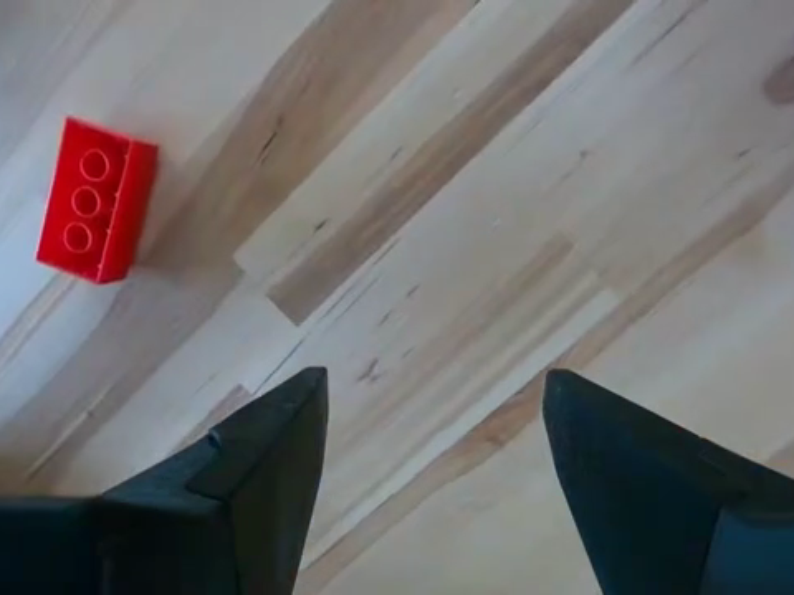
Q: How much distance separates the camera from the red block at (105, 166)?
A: Approx. 9.0 in.
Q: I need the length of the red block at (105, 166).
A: Approx. 2.5 in.
